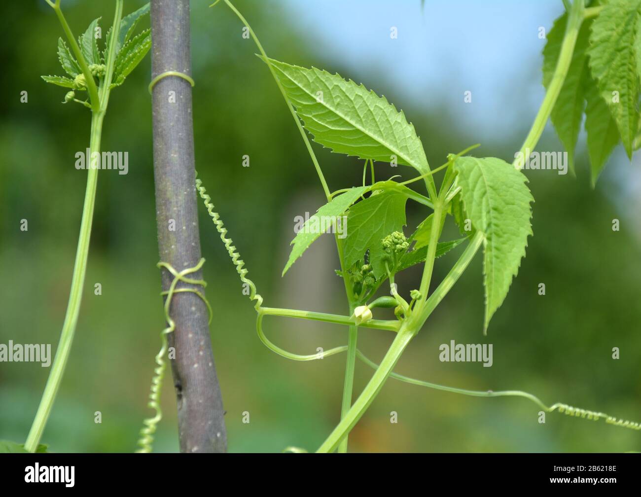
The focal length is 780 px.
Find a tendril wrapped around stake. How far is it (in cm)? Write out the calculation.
Pixel: (160, 354)
Endpoints: (141, 451), (201, 258)
Size in pixels = √((201 - 141)² + (451 - 258)²) = 202 px
Real size ≈ 7.5 cm
Distance from the camera = focal length × real size / size in pixels = 780 × 7.5 / 202 = 29.0 cm
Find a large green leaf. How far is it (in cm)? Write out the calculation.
Pixel: (496, 221)
Endpoints: (486, 332), (489, 158)
Size in pixels = √((489 - 486)² + (332 - 158)²) = 174 px
Real size ≈ 6.5 cm
Distance from the camera = focal length × real size / size in pixels = 780 × 6.5 / 174 = 29.1 cm
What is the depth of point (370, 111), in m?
0.321
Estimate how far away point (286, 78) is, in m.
0.319
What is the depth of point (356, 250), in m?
0.338
